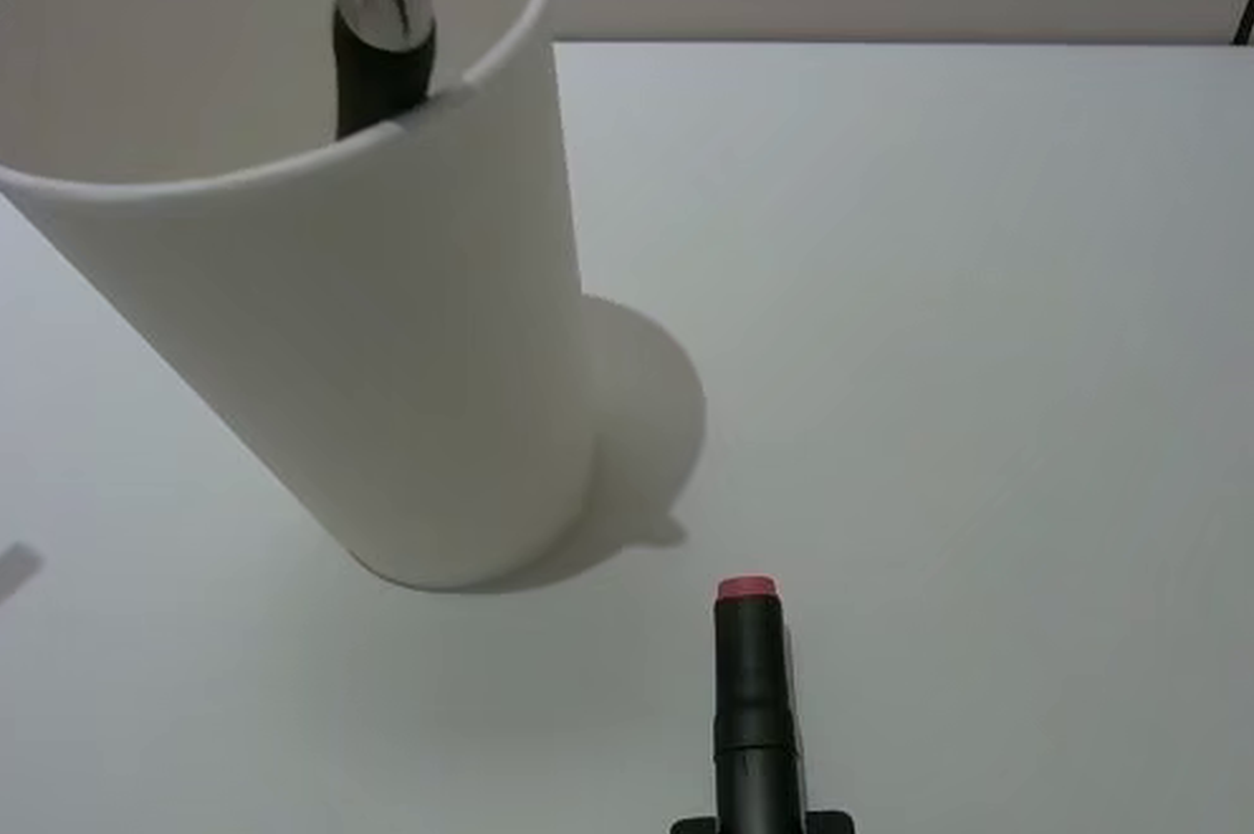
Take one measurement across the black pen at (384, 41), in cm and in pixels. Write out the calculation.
True size: about 1.1 cm
Edge pixels: (334, 41), (433, 41)
Size in the image = 433 - 334 = 99 px
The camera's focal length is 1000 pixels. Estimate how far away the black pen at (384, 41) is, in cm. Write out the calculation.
Distance from the camera = focal length * true size / size in the image = 1000 * 1.1 / 99 = 11.1 cm
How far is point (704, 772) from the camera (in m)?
0.206
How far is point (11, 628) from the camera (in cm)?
22.6
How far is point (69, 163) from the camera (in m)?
0.156
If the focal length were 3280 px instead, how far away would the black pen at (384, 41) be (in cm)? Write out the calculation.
Distance from the camera = focal length * true size / size in the image = 3280 * 1.1 / 99 = 36.4 cm
